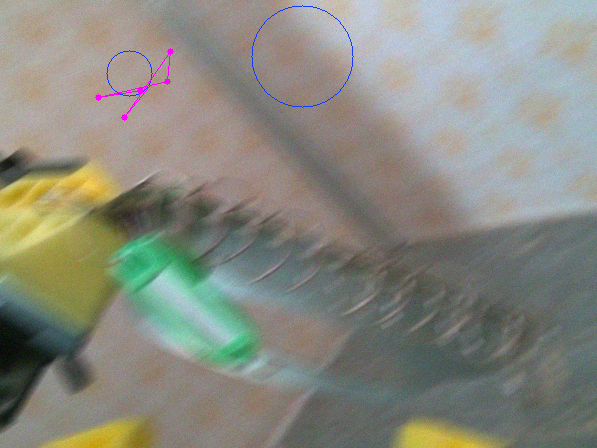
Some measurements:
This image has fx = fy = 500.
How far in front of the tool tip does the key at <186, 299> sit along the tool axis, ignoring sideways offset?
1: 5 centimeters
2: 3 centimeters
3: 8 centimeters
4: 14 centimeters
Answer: 1
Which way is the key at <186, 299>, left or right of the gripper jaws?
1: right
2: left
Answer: 2
